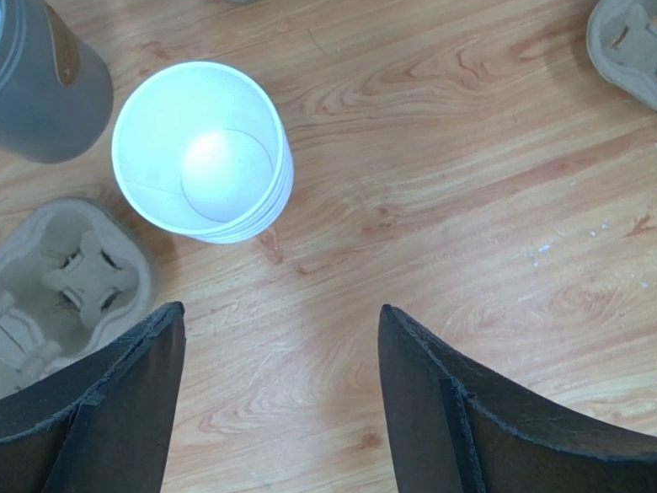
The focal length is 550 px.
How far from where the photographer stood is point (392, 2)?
1.427ft

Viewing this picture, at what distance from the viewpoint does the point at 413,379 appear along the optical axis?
0.11 meters

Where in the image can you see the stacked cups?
(202, 150)

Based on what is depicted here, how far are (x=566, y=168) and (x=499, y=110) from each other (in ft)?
0.22

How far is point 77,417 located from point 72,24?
1.469ft

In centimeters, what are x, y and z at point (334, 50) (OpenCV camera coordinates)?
(0.4, -15.5, 43.3)

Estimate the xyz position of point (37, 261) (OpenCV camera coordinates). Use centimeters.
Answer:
(-21.1, 1.1, 37.9)

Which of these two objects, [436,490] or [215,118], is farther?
[215,118]

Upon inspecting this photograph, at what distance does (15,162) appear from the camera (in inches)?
16.77

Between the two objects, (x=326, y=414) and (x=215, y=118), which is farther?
(x=326, y=414)

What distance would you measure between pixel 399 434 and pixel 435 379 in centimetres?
3.3

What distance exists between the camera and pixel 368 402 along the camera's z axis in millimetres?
428

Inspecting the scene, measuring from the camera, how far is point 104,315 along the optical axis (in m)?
0.40

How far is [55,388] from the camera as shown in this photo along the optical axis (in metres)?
0.08

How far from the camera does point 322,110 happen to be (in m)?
0.43

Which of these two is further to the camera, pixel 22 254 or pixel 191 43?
pixel 191 43

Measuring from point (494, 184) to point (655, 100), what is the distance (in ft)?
0.39

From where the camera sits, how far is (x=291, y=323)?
16.85 inches
